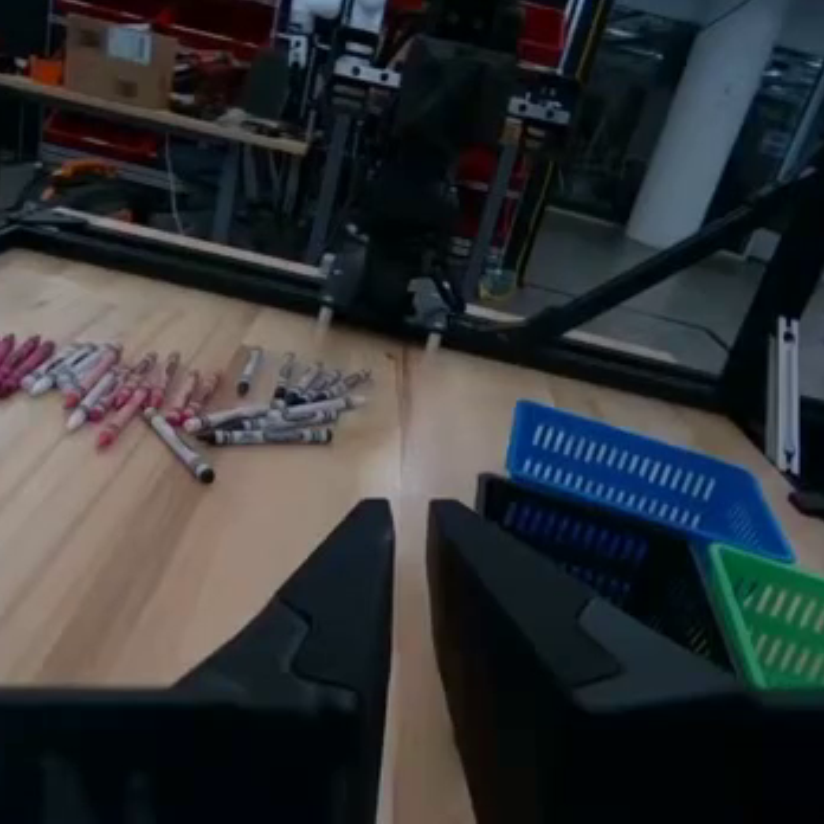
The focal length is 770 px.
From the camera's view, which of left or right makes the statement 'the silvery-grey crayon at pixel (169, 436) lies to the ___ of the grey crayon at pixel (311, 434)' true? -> left
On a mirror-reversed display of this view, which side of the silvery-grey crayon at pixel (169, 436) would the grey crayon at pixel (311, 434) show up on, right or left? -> left
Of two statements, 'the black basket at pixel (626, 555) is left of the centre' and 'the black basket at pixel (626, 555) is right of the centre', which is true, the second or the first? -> the second
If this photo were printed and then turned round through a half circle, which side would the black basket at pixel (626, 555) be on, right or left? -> left
